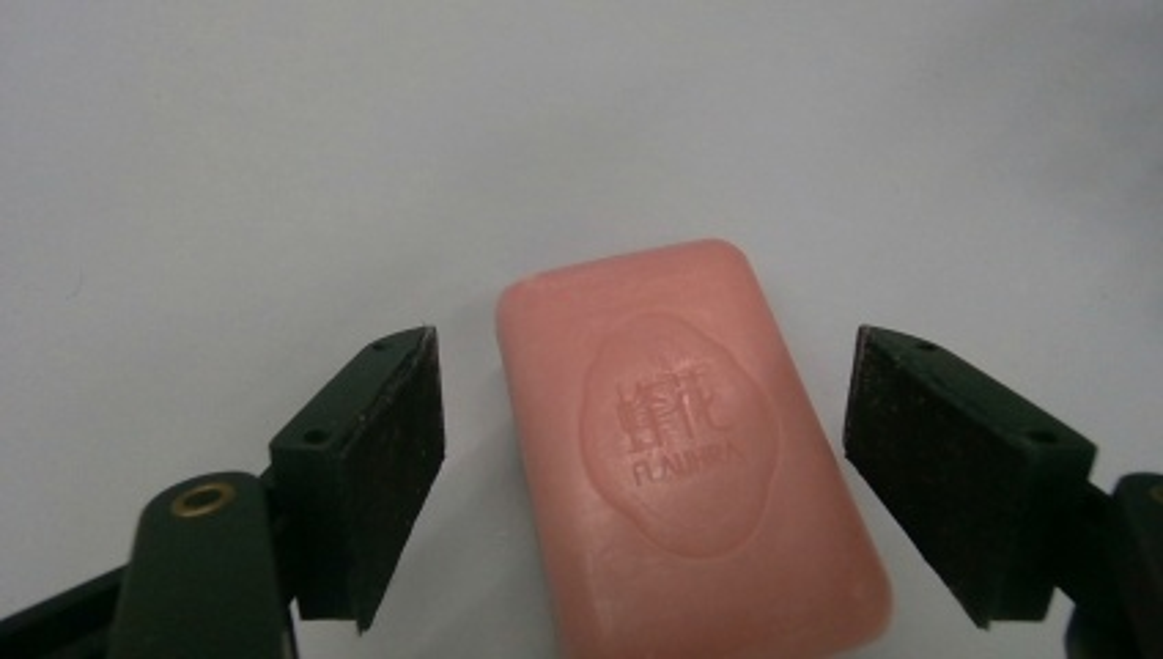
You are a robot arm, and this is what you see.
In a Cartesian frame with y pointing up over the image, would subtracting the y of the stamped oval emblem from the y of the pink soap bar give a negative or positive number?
Negative.
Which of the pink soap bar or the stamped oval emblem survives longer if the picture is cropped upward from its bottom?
The stamped oval emblem.
